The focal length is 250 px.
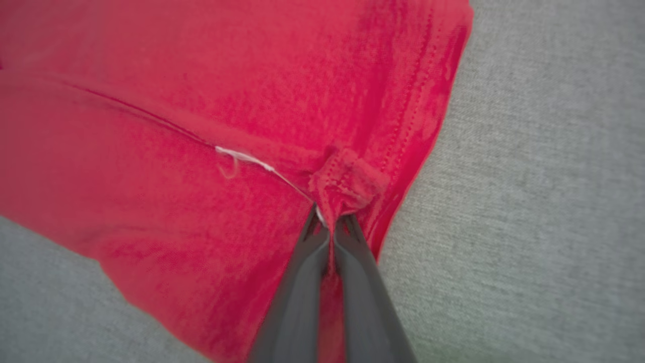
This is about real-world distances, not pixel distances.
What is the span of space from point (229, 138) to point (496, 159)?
111 mm

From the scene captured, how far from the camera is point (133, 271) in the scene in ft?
0.35

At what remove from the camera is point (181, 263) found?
0.10m

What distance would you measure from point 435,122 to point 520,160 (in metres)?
0.04

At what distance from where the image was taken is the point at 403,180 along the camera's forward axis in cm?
9.7

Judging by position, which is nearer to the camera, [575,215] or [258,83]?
[575,215]

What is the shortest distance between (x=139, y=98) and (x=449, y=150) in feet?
0.49

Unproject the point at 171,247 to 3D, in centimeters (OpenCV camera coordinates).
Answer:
(-6.5, 2.9, 10.6)

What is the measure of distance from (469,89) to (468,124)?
16mm

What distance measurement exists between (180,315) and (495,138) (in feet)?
0.48

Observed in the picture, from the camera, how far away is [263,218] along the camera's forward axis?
0.339 feet

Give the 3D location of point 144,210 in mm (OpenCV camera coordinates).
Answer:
(-81, 14, 111)

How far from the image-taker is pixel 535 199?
8.9 cm

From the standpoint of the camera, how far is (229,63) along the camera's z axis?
4.77 inches

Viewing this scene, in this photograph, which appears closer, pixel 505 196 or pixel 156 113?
pixel 505 196

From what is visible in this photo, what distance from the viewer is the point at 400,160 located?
0.319 feet

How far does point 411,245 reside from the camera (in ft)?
0.30

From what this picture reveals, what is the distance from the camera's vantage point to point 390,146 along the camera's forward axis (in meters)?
0.10

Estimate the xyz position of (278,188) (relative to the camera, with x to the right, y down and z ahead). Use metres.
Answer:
(-0.018, 0.004, 0.105)

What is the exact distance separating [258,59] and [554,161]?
132mm
